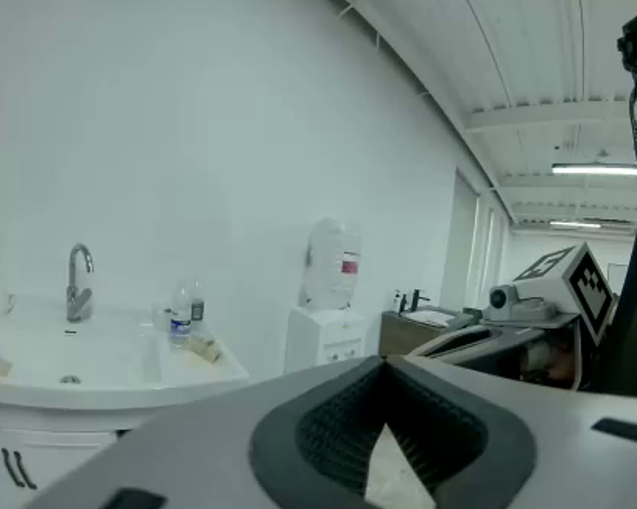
Operator: In this picture, how far from the camera is the spot at column 411, row 120?
Robot: ~1.78 meters
Operator: I want the depth gap: how far behind the spot at column 397, row 368 is the spot at column 260, row 218?
Robot: ~1.04 meters
Operator: Camera-to-spot at column 457, row 304 range?
Robot: ~2.99 meters
Operator: What's the depth of the spot at column 550, row 243 in this frame?
Robot: ~3.28 meters
Operator: What's the range from the camera to the spot at column 469, row 251?
Robot: ~3.15 meters
Operator: what's the real distance the spot at column 522, row 249 to the spot at column 260, row 218
Robot: ~5.23 meters
Operator: Any idea how far the spot at column 469, row 251 is from the spot at column 397, row 368?
Robot: ~3.83 meters
